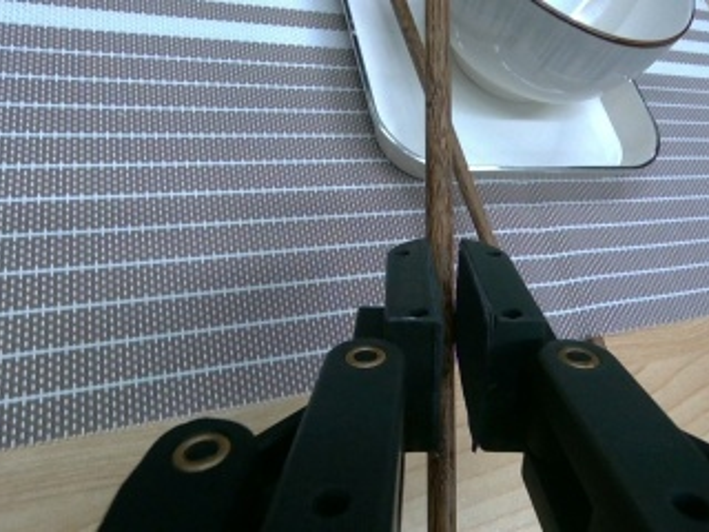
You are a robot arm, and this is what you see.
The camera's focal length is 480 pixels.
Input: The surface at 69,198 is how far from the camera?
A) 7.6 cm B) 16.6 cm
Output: B) 16.6 cm
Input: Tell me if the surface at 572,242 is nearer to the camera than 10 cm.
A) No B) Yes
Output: A) No
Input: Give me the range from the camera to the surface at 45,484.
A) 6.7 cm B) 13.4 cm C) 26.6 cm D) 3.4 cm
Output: B) 13.4 cm
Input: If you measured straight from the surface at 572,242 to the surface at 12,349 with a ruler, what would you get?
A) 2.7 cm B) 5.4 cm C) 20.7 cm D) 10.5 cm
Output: C) 20.7 cm
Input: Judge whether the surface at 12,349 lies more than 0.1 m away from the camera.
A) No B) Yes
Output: B) Yes
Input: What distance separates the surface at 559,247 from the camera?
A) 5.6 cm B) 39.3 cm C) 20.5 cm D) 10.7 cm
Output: C) 20.5 cm
